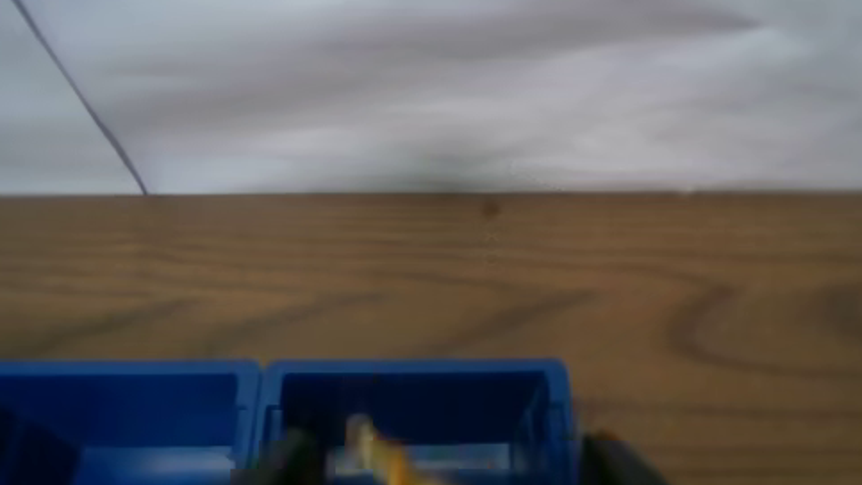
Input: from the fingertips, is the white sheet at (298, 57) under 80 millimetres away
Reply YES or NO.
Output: NO.
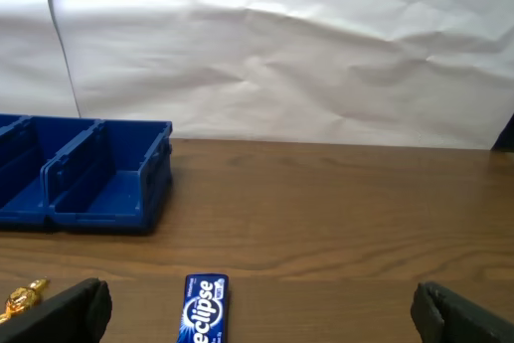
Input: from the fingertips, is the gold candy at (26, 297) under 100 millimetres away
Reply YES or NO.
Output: NO.
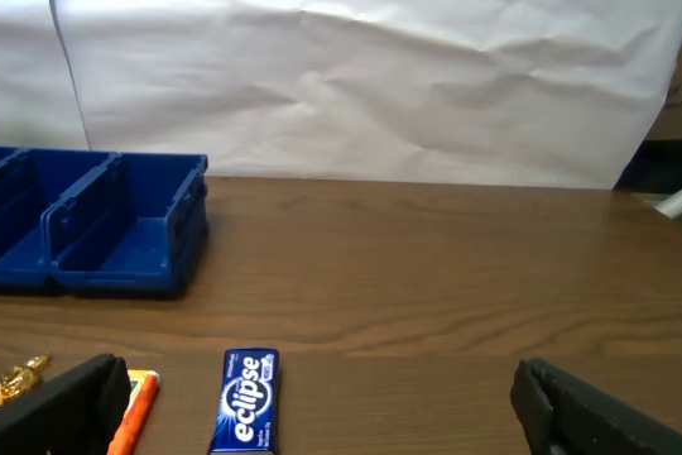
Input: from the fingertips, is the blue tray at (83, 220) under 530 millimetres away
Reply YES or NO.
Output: YES.
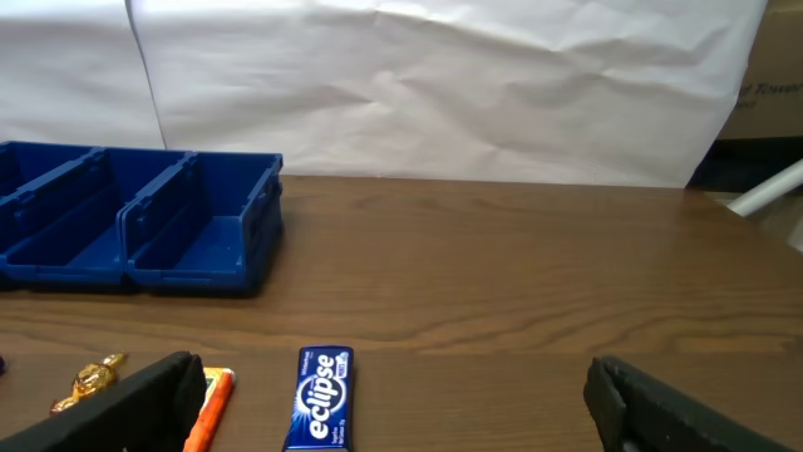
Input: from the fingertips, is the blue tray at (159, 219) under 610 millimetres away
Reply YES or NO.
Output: YES.
